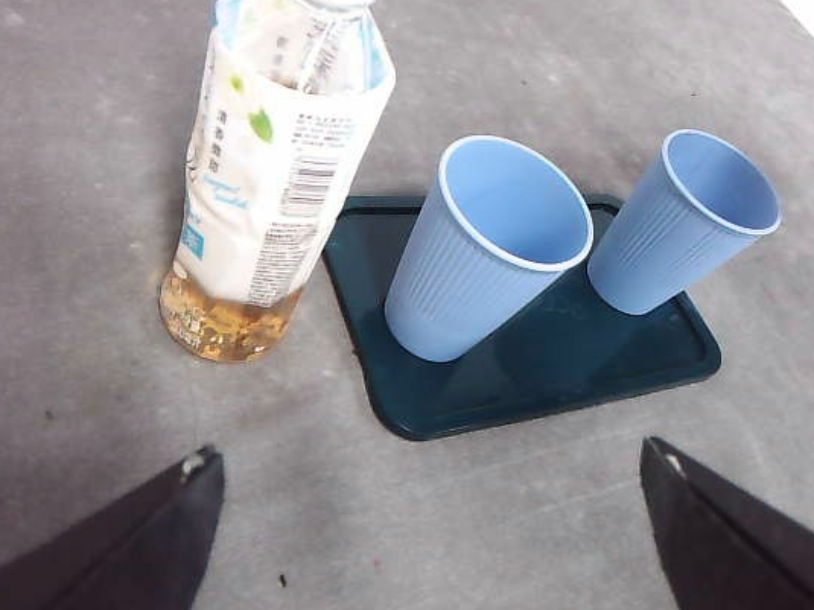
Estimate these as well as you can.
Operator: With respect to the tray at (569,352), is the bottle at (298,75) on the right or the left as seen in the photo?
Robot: left
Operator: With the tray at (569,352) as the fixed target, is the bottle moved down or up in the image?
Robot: down
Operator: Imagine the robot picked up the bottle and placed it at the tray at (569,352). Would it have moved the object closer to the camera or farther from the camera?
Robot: farther
